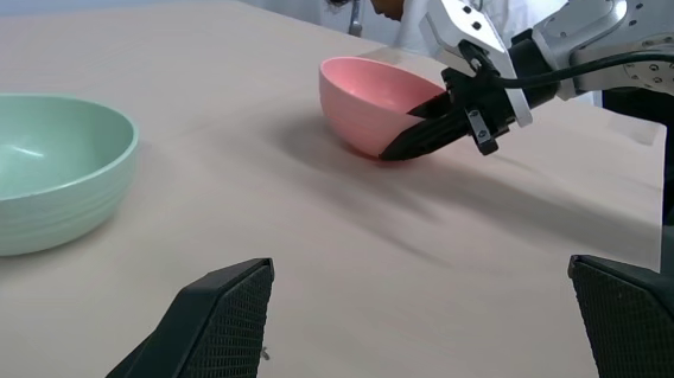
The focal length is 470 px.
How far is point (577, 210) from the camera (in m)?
0.42
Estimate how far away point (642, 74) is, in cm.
32.4
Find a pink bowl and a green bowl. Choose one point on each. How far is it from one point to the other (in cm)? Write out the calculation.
Pink bowl: at (375, 111), depth ≈ 37.9 cm
Green bowl: at (67, 147), depth ≈ 33.0 cm
Offset in the image plane ≈ 22.2 cm
Depth offset = 37.9 - 33.0 = 4.9 cm
Total distance = √(offset in the image plane² + depth offset²) = √(22.2² + 4.9²) = 22.7 cm
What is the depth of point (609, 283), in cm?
8.7
